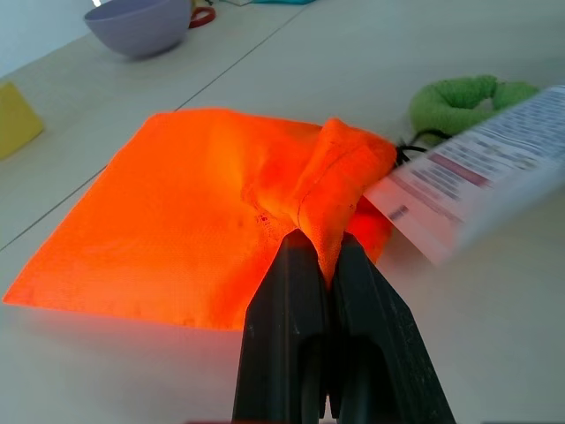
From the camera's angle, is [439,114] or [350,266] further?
[439,114]

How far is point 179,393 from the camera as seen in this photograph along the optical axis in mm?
134

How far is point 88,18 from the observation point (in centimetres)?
45.0

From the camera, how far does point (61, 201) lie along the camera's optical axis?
10.07 inches

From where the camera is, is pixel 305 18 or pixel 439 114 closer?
pixel 439 114

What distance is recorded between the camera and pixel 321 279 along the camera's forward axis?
0.072 meters

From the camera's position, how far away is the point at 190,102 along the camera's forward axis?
12.86 inches

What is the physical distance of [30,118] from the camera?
0.346 m

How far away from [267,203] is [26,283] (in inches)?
5.69

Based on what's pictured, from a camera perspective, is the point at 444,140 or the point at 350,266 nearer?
the point at 350,266

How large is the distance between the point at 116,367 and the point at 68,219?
93mm

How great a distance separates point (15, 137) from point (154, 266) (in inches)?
11.40

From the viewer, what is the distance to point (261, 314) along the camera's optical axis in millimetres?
66

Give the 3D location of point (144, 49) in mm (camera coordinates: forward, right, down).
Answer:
(436, -174, -206)

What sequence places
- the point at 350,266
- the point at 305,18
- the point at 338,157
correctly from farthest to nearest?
the point at 305,18 > the point at 338,157 > the point at 350,266

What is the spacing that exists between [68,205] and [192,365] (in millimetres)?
174

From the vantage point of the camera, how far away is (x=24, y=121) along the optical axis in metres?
0.341

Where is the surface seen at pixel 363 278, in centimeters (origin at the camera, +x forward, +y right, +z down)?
(7.0, 1.6, 1.3)

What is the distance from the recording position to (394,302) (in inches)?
2.65

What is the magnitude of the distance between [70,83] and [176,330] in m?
0.442

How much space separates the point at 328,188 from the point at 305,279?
0.034m

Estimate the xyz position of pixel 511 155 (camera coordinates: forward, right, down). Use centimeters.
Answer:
(13.7, 9.1, -2.2)

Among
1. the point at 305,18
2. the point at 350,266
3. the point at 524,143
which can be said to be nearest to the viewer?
the point at 350,266
